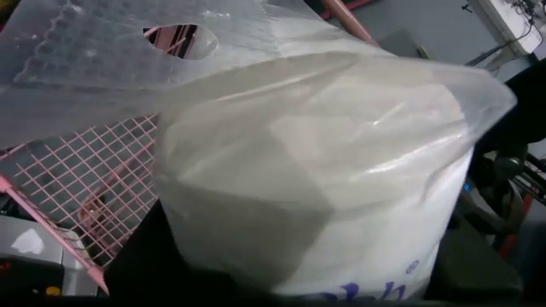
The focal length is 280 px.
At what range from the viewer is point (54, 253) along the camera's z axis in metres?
0.758

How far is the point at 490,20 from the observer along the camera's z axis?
1199 millimetres

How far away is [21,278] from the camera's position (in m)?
0.723

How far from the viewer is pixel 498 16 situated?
3.963 ft

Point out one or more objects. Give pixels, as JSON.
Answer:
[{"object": "pack", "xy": [324, 188]}]
